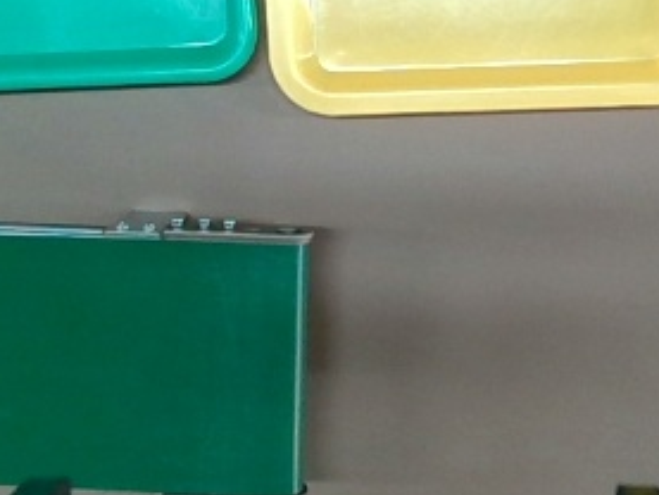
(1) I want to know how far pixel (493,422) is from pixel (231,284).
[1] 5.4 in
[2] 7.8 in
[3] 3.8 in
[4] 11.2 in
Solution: [2] 7.8 in
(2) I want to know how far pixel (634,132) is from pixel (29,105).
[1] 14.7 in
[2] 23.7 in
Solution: [1] 14.7 in
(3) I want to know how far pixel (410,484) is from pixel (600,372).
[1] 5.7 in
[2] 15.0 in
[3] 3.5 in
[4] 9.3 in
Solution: [1] 5.7 in
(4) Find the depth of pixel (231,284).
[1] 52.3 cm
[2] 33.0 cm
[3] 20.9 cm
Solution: [1] 52.3 cm
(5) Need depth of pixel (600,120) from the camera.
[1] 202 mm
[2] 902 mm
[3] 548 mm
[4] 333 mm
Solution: [3] 548 mm
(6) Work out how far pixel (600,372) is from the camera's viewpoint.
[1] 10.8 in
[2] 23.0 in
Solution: [2] 23.0 in
